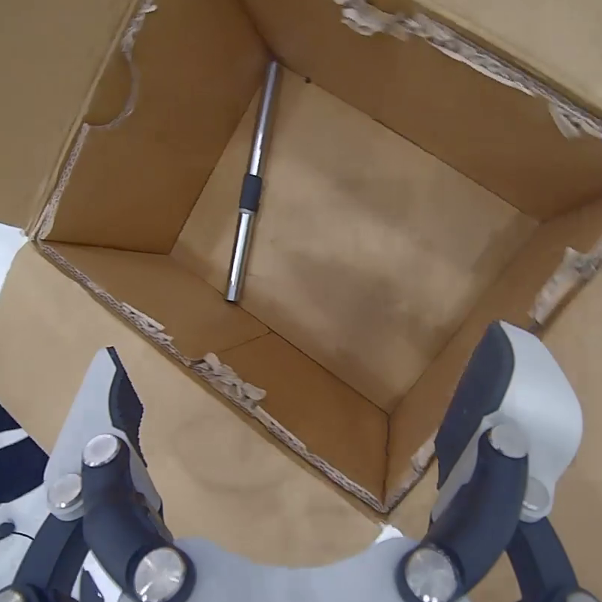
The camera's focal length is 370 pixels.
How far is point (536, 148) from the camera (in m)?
0.208
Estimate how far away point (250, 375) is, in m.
0.267
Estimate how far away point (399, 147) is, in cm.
32.7
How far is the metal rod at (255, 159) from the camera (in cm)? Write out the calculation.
Real size ≈ 23.7 cm
Edge pixels: (234, 301), (271, 61)
Size in pixels = sqrt((271 - 234)^2 + (301 - 61)^2) = 243 px
Depth = focal length * real size / size in pixels = 370 * 23.7 / 243 = 36.1 cm
